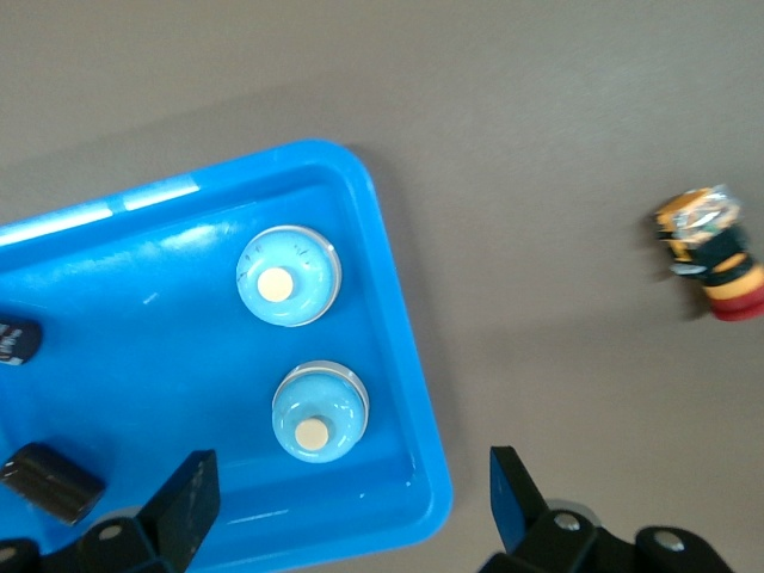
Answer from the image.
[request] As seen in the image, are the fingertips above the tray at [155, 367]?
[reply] No.
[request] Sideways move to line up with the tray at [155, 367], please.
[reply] For the tray: 5.7 inches to the left.
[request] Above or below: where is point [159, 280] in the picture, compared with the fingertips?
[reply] In the picture, point [159, 280] is above the fingertips.
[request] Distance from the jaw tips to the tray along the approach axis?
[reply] The tray: 6.1 inches.
